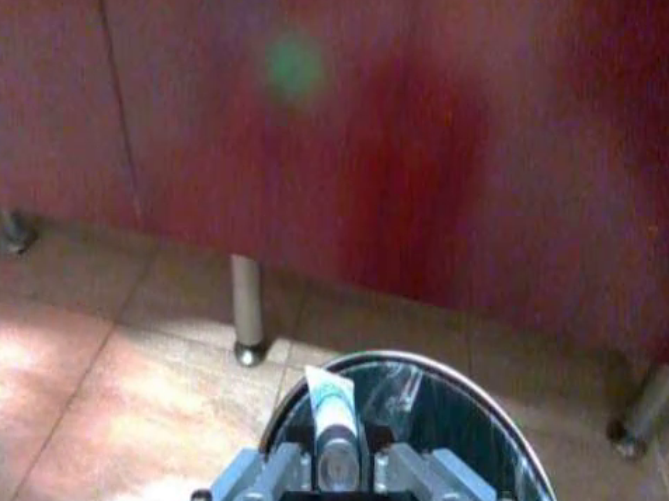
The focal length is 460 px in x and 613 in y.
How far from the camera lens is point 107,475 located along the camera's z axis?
60.1cm

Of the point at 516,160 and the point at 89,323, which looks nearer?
the point at 516,160

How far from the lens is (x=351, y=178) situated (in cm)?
51.6

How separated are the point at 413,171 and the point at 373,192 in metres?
0.047

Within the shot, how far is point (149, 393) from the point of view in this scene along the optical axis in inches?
26.99

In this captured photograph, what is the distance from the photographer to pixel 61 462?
1.981ft

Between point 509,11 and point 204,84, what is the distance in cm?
30.3

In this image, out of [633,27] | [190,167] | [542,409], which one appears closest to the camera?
[633,27]

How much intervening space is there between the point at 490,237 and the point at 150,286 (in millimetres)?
599

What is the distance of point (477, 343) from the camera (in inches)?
32.10

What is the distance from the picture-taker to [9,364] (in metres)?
0.696

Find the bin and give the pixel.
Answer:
(499, 432)

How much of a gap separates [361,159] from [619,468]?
54.5 centimetres

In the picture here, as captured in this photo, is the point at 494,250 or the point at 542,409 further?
the point at 542,409

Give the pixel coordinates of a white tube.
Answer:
[334, 406]

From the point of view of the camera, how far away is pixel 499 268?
21.07 inches

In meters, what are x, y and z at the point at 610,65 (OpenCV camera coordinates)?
(0.241, -0.121, 0.420)

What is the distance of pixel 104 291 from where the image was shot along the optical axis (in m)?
0.808

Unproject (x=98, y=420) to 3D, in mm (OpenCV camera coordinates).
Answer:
(-351, 189, 650)
